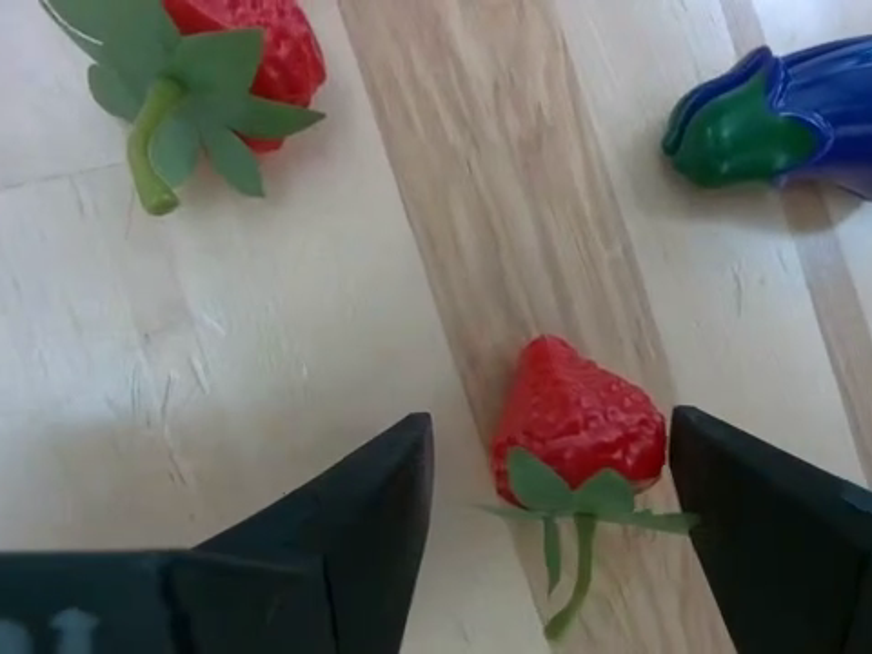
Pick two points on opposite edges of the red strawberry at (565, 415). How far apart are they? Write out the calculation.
Actual size ~ 2.6 cm
Endpoints: (500, 423), (652, 406)
Size in pixels = sqrt((652 - 500)**2 + (423 - 406)**2) = 153 px
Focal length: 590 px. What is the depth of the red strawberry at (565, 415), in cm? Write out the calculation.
Distance = focal length * actual size / size in pixels = 590 * 2.6 / 153 = 10.0 cm
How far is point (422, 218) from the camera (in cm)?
11.9
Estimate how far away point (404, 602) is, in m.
0.085
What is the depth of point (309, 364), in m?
0.111
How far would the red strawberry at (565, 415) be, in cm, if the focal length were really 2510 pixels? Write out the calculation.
Distance = focal length * actual size / size in pixels = 2510 * 2.6 / 153 = 42.7 cm
